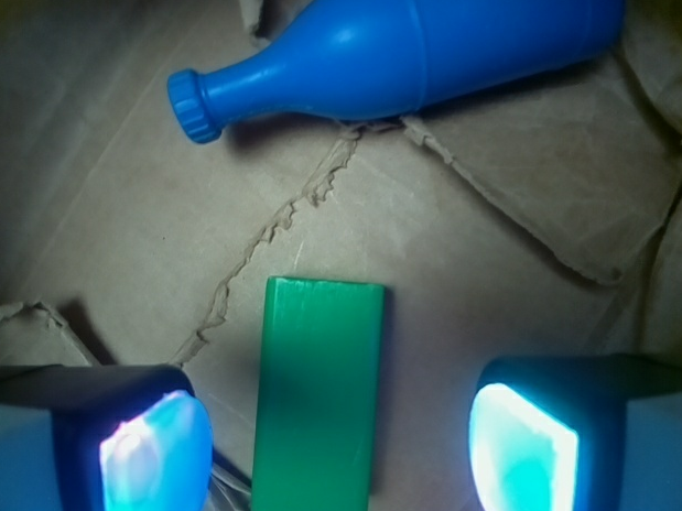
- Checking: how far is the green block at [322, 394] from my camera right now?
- ~8.8 cm
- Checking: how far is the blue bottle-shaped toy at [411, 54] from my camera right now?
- ~8.0 cm
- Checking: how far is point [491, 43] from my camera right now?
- ~8.1 cm
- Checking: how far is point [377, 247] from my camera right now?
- ~10.5 cm
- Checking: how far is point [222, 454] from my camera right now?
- ~10.3 cm
